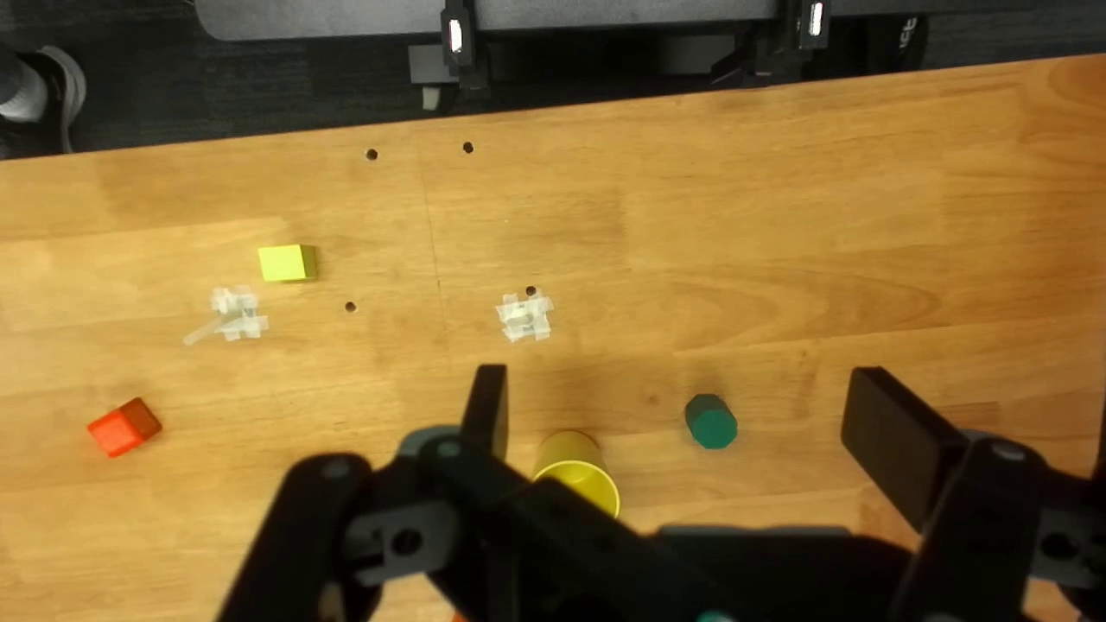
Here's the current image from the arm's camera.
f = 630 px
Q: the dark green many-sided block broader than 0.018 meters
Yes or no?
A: yes
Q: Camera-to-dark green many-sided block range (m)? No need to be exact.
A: 0.55 meters
